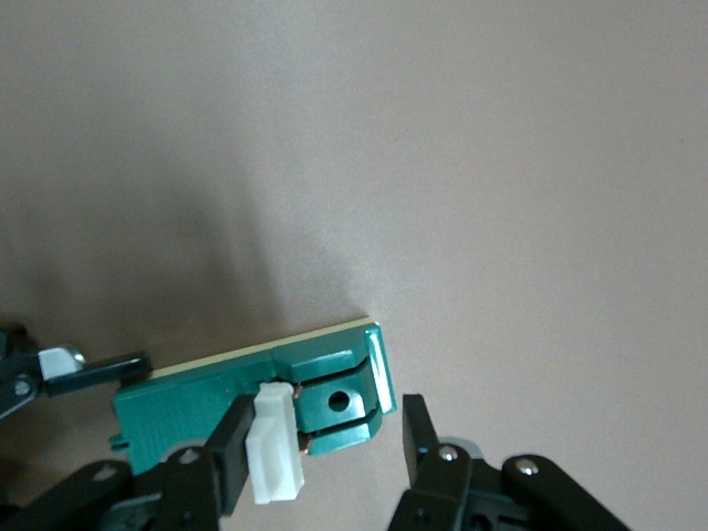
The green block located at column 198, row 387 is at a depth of 184 mm.
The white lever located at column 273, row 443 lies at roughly 144 mm from the camera.
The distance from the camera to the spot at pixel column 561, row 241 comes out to 253 mm.
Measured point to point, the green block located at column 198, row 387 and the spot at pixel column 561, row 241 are 213 mm apart.
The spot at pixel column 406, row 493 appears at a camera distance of 94 mm.
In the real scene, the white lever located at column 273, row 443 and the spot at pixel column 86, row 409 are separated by 114 mm, point to point.
